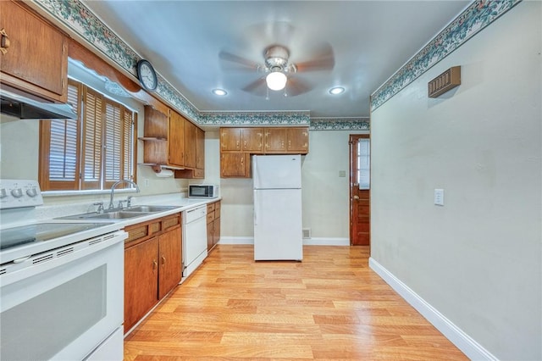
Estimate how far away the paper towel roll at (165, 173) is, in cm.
299.1
